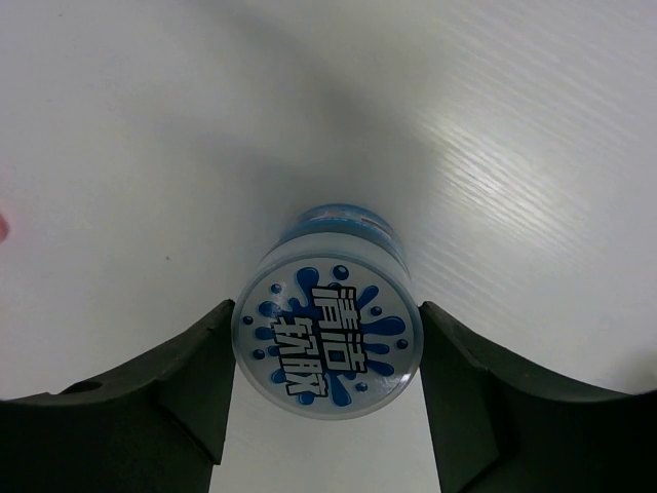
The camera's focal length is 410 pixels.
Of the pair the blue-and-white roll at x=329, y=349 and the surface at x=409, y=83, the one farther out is the surface at x=409, y=83.
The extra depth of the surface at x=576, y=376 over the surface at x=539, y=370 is 12.5cm.
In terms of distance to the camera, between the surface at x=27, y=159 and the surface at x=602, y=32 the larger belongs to the surface at x=27, y=159.
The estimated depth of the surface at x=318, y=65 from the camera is 17.6cm.
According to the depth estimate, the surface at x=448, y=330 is 11.1cm from the camera.
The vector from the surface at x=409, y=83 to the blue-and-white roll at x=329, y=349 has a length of 11.8cm.
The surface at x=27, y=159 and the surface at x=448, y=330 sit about 22.3cm from each other.
